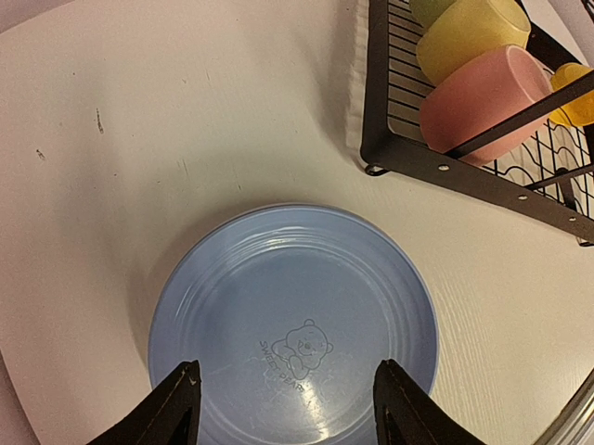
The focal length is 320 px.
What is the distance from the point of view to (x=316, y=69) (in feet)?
0.91

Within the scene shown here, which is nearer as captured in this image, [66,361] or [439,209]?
[66,361]

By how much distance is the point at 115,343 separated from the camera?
0.657 ft

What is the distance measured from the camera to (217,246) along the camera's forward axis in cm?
19.5

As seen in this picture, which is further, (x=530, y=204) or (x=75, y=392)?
(x=530, y=204)

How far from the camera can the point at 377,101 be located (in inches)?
8.53

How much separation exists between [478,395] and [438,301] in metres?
0.12

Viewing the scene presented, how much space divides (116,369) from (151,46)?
0.928ft

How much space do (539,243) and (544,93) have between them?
0.700ft

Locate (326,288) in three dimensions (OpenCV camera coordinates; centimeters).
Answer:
(2.6, 5.0, 21.6)

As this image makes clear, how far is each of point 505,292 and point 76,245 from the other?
40.2 cm

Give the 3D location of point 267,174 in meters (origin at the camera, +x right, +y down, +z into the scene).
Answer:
(-0.016, -0.034, 0.247)

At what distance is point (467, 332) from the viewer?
10.04 inches

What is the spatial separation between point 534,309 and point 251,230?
0.33 metres

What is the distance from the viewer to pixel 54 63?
0.23 metres

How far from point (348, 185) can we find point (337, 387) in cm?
15.8

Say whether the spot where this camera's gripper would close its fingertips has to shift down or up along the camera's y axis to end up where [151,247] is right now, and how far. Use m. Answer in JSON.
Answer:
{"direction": "up", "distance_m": 0.031}

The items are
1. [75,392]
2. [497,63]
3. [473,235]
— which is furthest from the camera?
[473,235]

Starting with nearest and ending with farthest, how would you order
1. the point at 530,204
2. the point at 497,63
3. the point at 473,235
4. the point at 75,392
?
the point at 497,63
the point at 75,392
the point at 530,204
the point at 473,235

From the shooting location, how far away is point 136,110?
237 mm

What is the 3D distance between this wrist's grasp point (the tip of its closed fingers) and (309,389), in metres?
0.13

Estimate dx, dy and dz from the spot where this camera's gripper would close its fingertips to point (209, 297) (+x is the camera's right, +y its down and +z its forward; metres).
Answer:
(-0.051, -0.001, 0.104)

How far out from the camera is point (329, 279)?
21.8cm

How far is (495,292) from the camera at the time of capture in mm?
270

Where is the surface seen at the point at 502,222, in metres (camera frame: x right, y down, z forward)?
(0.230, 0.006, 0.287)

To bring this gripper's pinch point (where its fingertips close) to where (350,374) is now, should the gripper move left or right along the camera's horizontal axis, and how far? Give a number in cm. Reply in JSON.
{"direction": "right", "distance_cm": 4.5}

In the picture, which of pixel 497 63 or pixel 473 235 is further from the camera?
pixel 473 235
